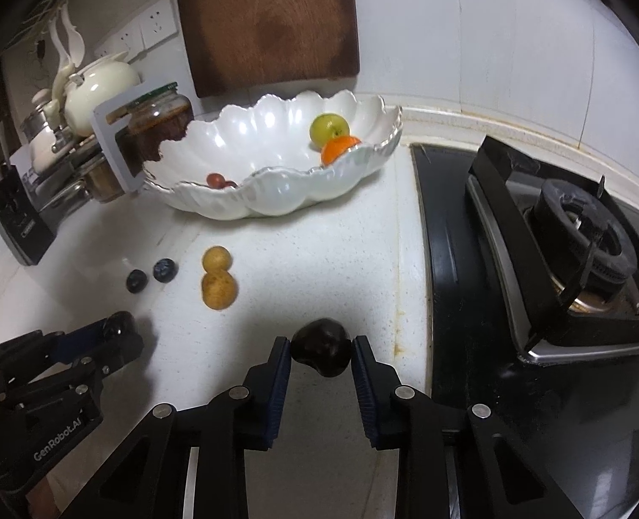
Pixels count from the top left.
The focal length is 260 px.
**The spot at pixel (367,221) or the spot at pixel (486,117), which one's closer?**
The spot at pixel (367,221).

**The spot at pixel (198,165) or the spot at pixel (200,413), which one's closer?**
The spot at pixel (200,413).

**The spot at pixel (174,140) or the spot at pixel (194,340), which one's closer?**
The spot at pixel (194,340).

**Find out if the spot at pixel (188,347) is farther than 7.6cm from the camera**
Yes.

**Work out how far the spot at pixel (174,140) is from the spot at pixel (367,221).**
29cm.

